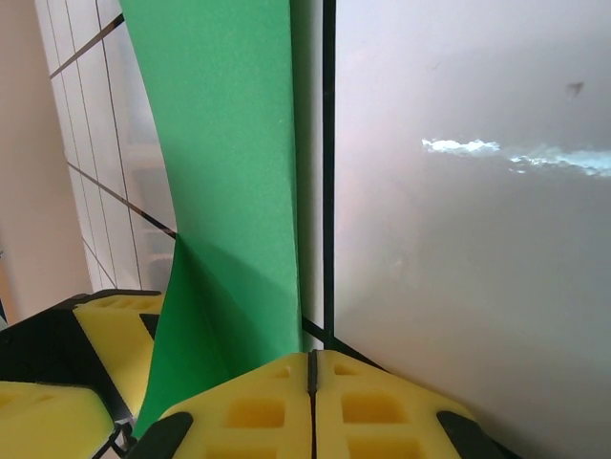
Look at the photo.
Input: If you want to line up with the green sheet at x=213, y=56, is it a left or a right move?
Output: left
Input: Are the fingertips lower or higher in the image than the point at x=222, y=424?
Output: higher
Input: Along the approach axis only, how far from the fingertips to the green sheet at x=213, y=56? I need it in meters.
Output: around 0.05 meters
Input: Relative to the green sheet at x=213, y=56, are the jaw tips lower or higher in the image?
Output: lower
